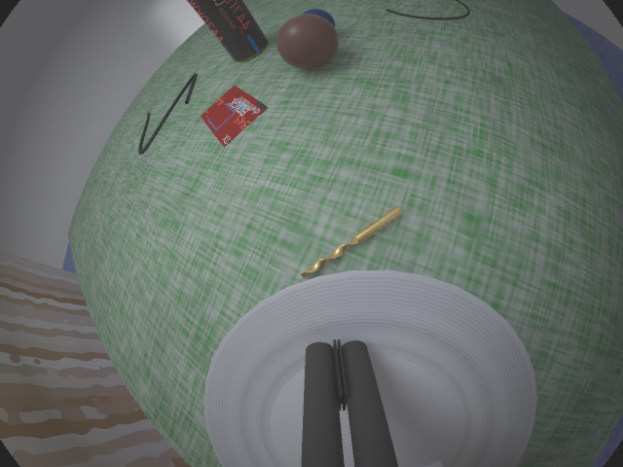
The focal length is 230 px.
Estimate the depth separation of the card at pixel (x=232, y=114) relative to the plate at pixel (x=416, y=360). Use cm. -> 10.7 cm
How far into the scene is the ball at pixel (x=307, y=41), counting from the camera (cm)? -> 14.1 cm
Which is the more faraway one, the point at (x=312, y=321) or the can at pixel (x=233, y=27)? -> The can at pixel (x=233, y=27)
The ball at pixel (x=307, y=41) to the card at pixel (x=232, y=114), how far (cm)? -> 10.3 cm
